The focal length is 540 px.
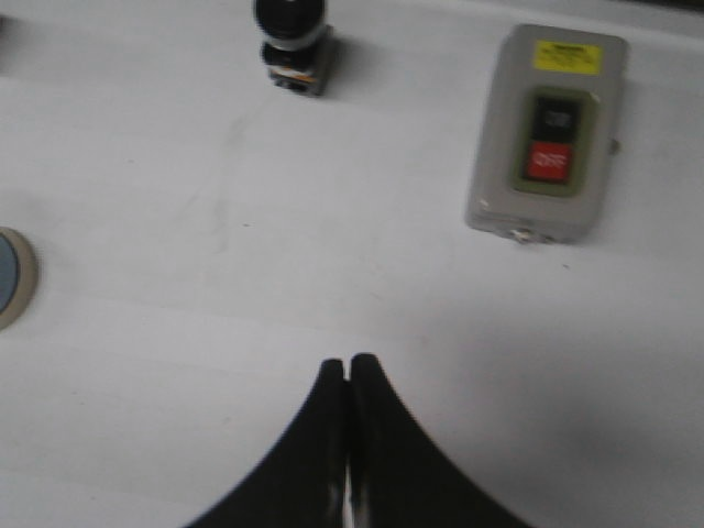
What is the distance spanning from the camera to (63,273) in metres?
0.312

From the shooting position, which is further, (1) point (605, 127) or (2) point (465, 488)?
(1) point (605, 127)

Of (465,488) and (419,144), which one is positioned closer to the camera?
(465,488)

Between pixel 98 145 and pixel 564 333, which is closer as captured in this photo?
pixel 564 333

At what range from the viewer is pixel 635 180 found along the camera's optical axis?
0.307m

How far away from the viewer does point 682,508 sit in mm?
284

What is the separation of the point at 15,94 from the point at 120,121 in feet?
0.219

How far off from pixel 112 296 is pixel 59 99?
0.404ft

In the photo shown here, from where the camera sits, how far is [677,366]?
0.293m

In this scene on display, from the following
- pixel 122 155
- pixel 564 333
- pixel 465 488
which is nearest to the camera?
pixel 465 488

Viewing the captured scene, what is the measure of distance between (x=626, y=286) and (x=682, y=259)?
0.113ft

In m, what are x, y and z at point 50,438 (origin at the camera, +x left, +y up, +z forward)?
(0.164, -0.103, 0.301)

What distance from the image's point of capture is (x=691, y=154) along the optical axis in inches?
12.14

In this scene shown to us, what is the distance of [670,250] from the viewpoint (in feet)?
0.988

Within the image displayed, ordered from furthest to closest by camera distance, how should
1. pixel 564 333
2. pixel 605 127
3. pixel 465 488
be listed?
pixel 564 333 → pixel 605 127 → pixel 465 488

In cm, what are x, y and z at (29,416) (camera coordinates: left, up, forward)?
(17.7, -9.2, 30.3)

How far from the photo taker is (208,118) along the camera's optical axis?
32.1 cm

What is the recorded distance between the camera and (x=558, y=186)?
257 mm

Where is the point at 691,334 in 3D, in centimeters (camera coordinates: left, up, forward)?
(-18.5, -4.5, 29.5)

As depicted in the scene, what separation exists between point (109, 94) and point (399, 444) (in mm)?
312

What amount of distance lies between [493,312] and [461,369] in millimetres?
36

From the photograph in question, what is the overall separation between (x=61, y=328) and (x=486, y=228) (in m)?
0.244

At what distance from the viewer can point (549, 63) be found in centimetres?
26.5
